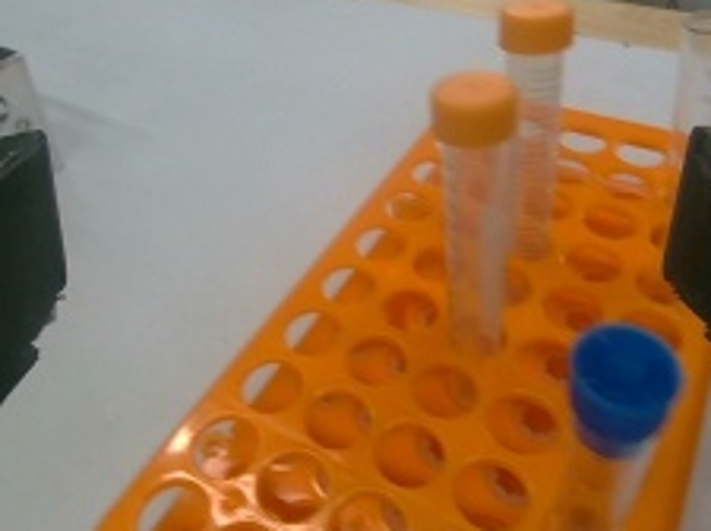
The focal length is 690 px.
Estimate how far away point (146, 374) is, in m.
0.270
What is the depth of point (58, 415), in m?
0.259
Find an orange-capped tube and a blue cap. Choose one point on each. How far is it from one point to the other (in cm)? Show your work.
Orange-capped tube: pixel (475, 102), depth ≈ 16.0 cm
Blue cap: pixel (624, 365), depth ≈ 10.9 cm
Gap in the image plane ≈ 4.8 cm
Depth gap = 16.0 − 10.9 = 5.1 cm
Distance = √(gap in the image plane² + depth gap²) = √(4.8² + 5.1²) = 7.0 cm
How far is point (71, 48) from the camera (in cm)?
51.3
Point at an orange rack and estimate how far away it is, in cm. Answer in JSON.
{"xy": [364, 437], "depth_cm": 18.6}
